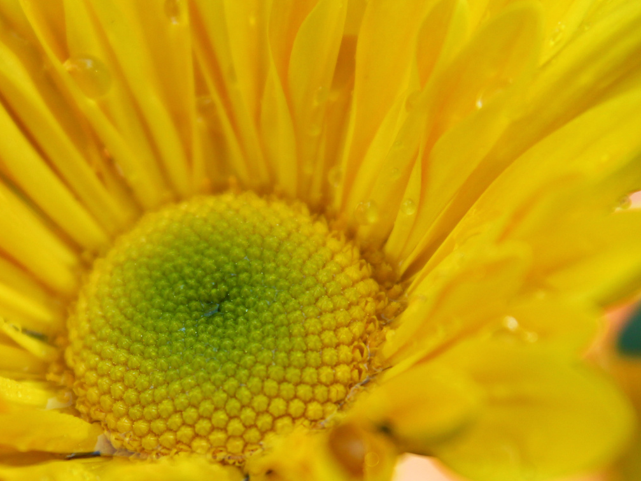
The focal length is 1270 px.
- Camera-to-disc floret located at (221,327) range? Tell me briefly.
- Maybe 7.4 cm.
- Give the 3D distance separating the disc floret located at (221,327) and point (253,243). Tell me briefly.
- Straight line: 0.7 cm.
- 20 cm: is point (76,360) farther than that from the camera? Yes or no?
- No.
- How far is point (225,440) to point (43,291)? Answer in a sentence.
- They're about 1.8 cm apart.
- Point (253,243) is how far from the camera? Tell me briefly.
- 7.8 cm or so.
- I want to know how far point (43,291) is from the camera. Tell me briefly.
- Estimated at 8.1 cm.
- How far off is point (225,440) from whoever took this picture? Tell me briefly.
- Approximately 7.0 cm.
